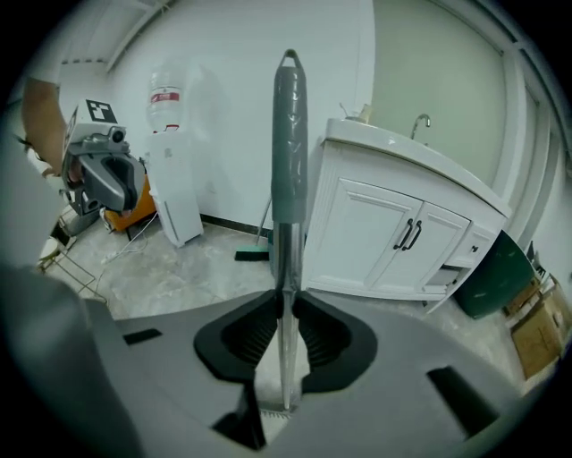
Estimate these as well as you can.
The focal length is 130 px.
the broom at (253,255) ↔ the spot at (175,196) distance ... 732 millimetres
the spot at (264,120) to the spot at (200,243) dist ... 1063 millimetres
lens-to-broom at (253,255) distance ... 925 millimetres
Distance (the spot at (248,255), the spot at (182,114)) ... 1162 millimetres
